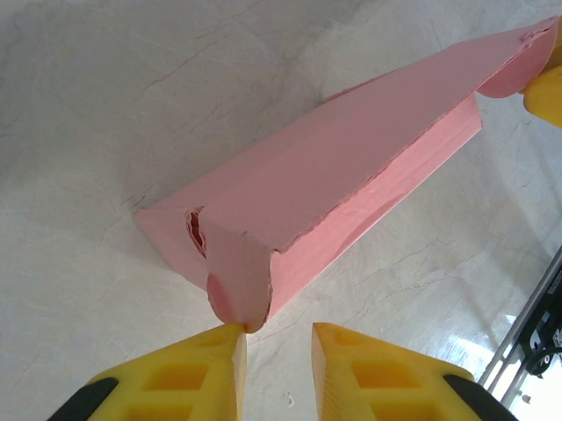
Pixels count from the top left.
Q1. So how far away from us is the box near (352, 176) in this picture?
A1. Relative to the camera, the box near (352, 176) sits at a depth of 95 mm.

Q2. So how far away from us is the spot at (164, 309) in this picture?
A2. Relative to the camera, the spot at (164, 309) sits at a depth of 193 mm.

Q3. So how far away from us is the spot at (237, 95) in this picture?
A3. Relative to the camera, the spot at (237, 95) sits at a depth of 215 mm.

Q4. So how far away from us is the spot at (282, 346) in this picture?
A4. Relative to the camera, the spot at (282, 346) sits at a depth of 233 mm.

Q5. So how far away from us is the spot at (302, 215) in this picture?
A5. Relative to the camera, the spot at (302, 215) sits at a depth of 88 mm.

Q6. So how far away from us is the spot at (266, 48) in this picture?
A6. Relative to the camera, the spot at (266, 48) sits at a depth of 225 mm.

